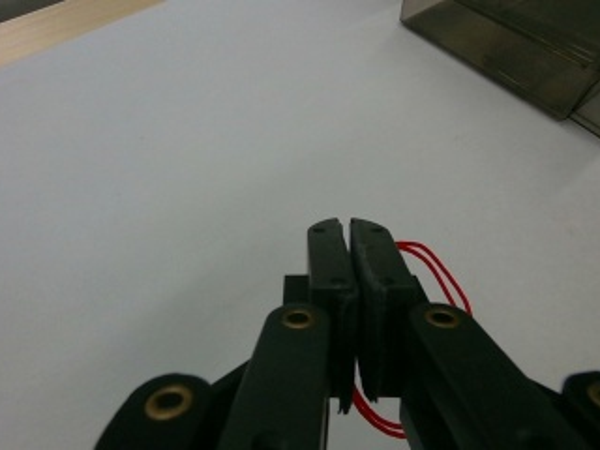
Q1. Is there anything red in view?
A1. Yes, there is a thin red loop by the gripper.

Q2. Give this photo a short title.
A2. Black gripper above a white surface

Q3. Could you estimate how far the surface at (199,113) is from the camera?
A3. 9.8 inches

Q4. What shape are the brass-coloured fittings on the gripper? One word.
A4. Round

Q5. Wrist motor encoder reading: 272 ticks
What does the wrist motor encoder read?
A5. The wrist motor encoder reads 272 ticks.

